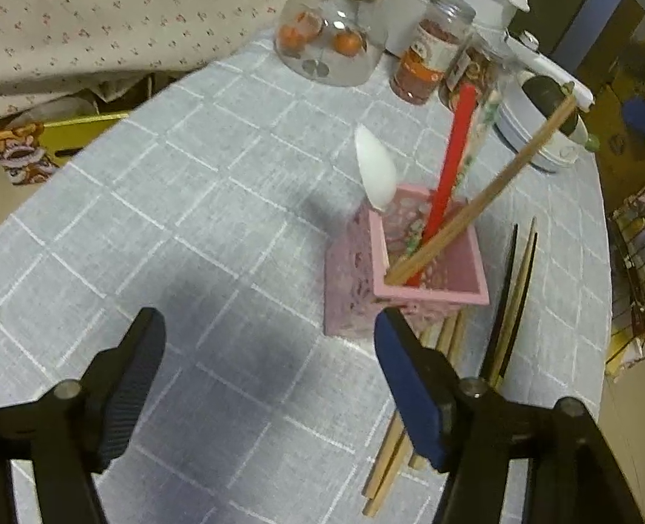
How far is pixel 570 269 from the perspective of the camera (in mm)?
398

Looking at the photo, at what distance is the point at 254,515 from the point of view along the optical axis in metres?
0.201

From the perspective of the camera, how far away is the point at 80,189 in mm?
257

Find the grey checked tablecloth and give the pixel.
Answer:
[176,225]

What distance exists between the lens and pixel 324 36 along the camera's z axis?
362 millimetres

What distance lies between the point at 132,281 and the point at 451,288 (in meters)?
0.220

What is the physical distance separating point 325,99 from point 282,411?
0.326 metres

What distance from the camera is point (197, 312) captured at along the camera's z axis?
250mm

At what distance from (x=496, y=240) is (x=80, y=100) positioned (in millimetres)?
612

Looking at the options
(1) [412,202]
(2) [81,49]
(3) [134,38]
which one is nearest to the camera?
(1) [412,202]

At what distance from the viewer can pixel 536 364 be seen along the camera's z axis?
0.320 metres

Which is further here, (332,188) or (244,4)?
(244,4)

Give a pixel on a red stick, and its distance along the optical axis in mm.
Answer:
(452, 162), 206 mm

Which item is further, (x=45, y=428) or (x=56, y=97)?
(x=56, y=97)

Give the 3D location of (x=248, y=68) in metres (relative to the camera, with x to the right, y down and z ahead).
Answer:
(-0.081, -0.223, 0.382)

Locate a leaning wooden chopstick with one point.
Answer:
(485, 195)

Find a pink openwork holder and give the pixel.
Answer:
[431, 283]

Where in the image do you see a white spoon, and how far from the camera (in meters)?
(376, 168), 0.191 meters

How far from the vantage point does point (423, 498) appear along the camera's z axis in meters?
0.237

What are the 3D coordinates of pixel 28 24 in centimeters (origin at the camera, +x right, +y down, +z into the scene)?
(-39.6, -32.1, 31.1)

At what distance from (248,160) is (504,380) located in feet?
1.017

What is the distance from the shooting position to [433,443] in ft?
0.247
